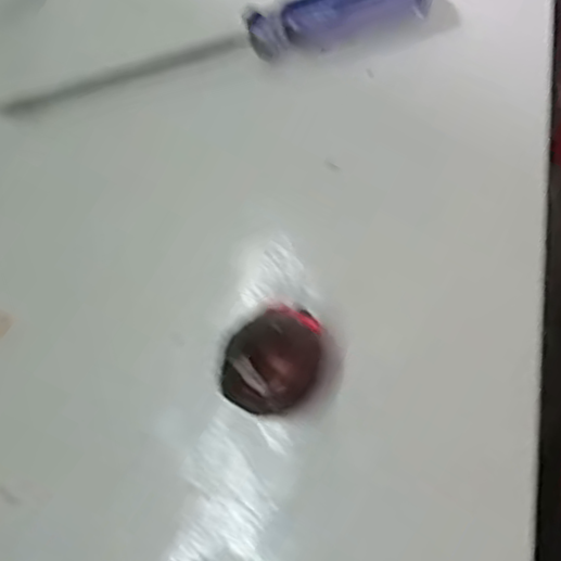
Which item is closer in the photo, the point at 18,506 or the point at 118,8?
the point at 18,506

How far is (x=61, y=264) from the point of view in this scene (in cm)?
22.4

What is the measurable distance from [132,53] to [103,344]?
0.281 ft

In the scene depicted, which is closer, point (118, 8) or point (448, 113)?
point (448, 113)

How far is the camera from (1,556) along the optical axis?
208mm

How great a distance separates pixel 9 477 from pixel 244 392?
6.9 cm

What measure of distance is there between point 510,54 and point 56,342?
5.94 inches

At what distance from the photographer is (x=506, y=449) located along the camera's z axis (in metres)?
0.195

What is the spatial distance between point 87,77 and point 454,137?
11.0cm

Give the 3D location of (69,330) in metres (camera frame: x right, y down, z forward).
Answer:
(-0.057, 0.013, 0.220)

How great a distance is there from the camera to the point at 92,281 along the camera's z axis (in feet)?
0.731

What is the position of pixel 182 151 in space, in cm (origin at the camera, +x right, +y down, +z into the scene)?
(-2.8, -3.8, 22.6)

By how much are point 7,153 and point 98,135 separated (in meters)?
0.028

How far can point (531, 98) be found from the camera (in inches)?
8.20

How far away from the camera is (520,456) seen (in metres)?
0.194

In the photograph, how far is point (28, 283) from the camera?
0.224m

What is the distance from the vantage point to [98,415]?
21.5 centimetres

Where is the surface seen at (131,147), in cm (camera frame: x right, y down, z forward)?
(-4.3, -4.0, 22.8)

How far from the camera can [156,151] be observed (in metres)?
0.227

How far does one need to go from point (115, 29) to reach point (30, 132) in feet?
0.131
